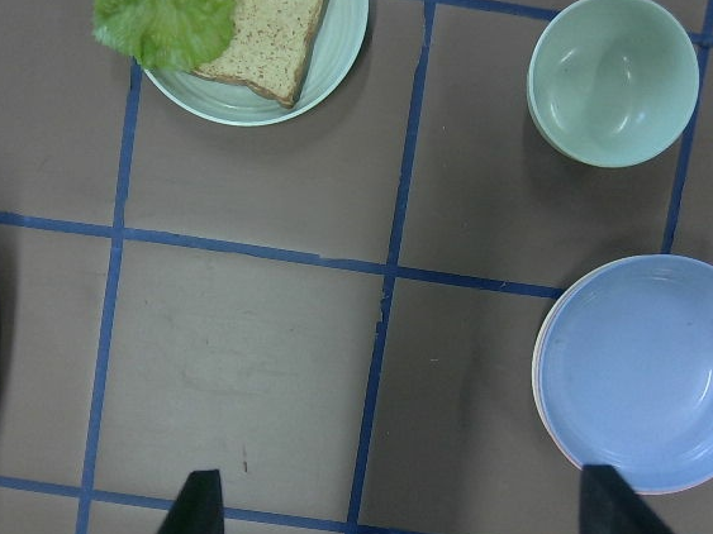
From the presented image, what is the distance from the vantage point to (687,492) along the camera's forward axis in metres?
0.543

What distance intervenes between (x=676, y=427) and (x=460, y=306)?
8.82 inches

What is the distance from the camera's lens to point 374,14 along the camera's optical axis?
508mm

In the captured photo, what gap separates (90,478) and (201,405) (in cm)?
12.3

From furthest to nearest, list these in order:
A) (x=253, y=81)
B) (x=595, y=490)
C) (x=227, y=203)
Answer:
(x=227, y=203), (x=253, y=81), (x=595, y=490)

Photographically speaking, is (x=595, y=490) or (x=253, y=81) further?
(x=253, y=81)

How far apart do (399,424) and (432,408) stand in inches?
1.32

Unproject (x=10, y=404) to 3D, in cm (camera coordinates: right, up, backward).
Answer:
(-31.1, -12.4, -52.5)

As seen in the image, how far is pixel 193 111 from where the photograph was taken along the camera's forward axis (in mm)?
489

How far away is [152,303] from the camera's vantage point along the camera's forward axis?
0.521 meters

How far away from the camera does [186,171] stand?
514 millimetres

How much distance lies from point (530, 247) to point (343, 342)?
18.7 centimetres

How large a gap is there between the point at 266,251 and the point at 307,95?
0.457 ft

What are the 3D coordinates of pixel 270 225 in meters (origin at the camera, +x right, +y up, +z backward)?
(-0.076, 0.037, -0.519)

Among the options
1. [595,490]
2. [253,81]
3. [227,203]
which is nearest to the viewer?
[595,490]

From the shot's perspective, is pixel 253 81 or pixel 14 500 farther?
pixel 14 500

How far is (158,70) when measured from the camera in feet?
1.606

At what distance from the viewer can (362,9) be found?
492mm

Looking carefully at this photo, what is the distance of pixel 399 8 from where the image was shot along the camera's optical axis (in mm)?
508

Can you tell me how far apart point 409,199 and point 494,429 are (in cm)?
22.4

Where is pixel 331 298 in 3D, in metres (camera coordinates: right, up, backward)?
(-0.023, -0.028, -0.524)

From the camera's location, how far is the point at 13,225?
515 mm

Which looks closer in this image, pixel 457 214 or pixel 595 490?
pixel 595 490
